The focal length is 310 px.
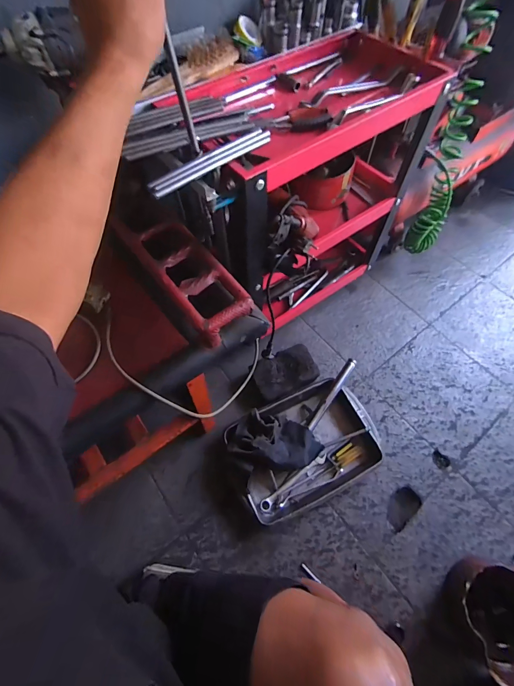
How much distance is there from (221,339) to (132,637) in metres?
0.357

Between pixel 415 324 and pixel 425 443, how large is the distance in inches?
14.01

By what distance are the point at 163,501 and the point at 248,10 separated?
3.375 feet

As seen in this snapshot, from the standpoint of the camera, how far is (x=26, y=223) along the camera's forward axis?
24.2cm

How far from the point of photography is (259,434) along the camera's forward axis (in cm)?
72.0

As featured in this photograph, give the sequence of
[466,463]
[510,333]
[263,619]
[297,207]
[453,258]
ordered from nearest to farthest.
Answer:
[263,619] → [297,207] → [466,463] → [510,333] → [453,258]

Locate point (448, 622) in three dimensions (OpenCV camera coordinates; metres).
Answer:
(0.385, 0.562, 0.621)

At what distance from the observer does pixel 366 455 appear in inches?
29.32

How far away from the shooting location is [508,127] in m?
1.005

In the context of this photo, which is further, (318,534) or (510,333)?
(510,333)

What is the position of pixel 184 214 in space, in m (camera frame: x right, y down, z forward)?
(-0.147, -0.257, 0.621)

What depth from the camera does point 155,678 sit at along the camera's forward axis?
0.820ft

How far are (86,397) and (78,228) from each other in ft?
1.086

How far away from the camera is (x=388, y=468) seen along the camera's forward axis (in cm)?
75.4

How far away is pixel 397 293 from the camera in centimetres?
99.3

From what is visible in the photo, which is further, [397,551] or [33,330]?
[397,551]

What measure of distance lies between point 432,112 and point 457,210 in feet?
2.507

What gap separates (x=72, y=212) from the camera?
26.0 cm

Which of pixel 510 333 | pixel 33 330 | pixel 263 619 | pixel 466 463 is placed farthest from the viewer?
pixel 510 333

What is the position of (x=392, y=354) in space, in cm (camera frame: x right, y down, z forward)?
(39.4, 3.5, 89.5)

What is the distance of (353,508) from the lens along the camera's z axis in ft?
2.350

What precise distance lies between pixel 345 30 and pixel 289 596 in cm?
98.0
